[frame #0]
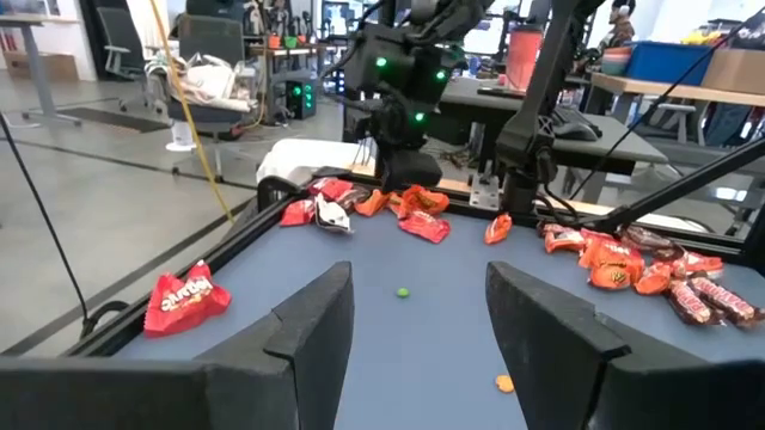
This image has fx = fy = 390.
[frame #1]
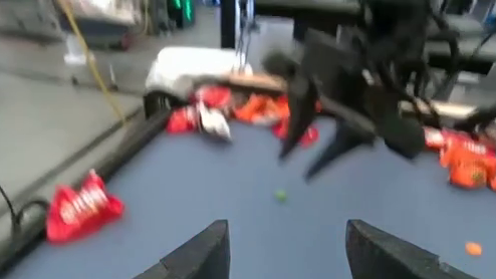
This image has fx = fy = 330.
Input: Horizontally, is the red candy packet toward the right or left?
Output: left
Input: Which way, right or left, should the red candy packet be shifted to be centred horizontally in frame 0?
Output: right
